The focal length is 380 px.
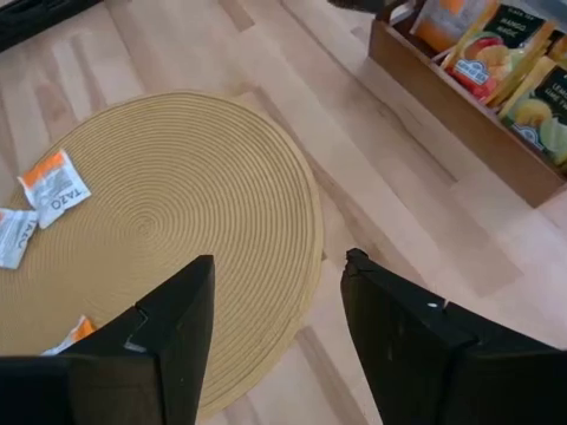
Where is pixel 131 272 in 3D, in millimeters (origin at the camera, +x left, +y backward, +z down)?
(150, -368, 59)

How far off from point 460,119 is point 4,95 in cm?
57.7

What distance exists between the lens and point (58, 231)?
0.395m

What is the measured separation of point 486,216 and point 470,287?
0.069 m

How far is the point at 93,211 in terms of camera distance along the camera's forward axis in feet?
1.317

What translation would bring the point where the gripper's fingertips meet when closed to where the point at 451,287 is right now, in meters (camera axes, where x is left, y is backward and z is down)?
(-0.140, -0.227, 0.045)

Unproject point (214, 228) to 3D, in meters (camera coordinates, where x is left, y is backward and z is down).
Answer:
(0.069, -0.379, 0.016)

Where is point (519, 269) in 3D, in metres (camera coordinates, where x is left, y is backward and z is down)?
(-0.196, -0.338, 0.048)

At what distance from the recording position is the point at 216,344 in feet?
1.088

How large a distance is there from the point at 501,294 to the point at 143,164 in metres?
0.368

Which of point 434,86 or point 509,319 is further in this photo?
point 434,86

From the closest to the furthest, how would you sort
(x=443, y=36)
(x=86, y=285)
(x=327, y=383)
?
(x=327, y=383)
(x=86, y=285)
(x=443, y=36)

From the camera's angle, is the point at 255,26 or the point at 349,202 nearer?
the point at 349,202

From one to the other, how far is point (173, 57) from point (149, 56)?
3.5cm

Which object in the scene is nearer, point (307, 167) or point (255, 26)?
point (307, 167)

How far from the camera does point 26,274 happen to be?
37.8cm

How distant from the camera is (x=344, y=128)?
0.417 meters

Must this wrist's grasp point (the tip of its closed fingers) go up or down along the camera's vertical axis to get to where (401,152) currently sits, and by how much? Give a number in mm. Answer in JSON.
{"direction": "up", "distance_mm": 78}

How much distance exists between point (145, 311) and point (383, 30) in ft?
1.378

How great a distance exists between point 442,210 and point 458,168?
49 millimetres

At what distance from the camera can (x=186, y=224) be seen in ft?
1.258

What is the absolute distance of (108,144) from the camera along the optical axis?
1.441ft

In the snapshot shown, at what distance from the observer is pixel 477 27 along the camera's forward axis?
1.223 feet

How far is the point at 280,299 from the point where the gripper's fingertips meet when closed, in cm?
24.2

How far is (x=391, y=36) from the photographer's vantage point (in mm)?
405

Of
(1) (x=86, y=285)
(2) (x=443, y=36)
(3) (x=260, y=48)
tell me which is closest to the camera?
(1) (x=86, y=285)

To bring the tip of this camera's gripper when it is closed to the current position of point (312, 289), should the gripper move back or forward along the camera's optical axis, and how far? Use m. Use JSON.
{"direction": "forward", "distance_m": 0.237}
